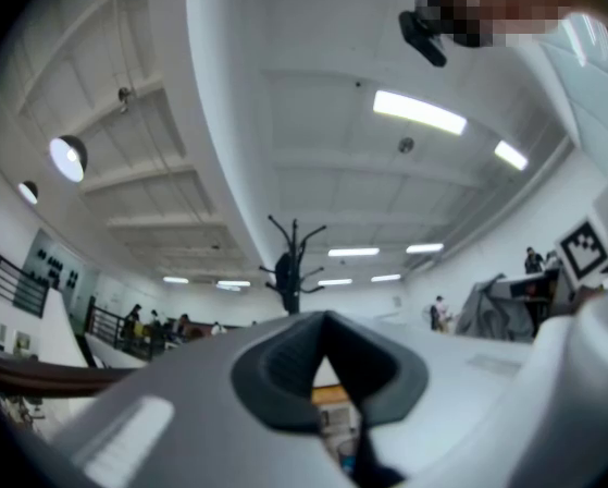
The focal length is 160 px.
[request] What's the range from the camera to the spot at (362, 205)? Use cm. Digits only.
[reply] 348
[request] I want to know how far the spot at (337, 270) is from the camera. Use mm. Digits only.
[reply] 6135
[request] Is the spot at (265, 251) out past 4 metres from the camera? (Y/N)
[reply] N
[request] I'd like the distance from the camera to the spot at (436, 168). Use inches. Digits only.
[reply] 98
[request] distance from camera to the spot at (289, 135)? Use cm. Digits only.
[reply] 219
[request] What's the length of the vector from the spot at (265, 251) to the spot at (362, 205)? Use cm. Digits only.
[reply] 236
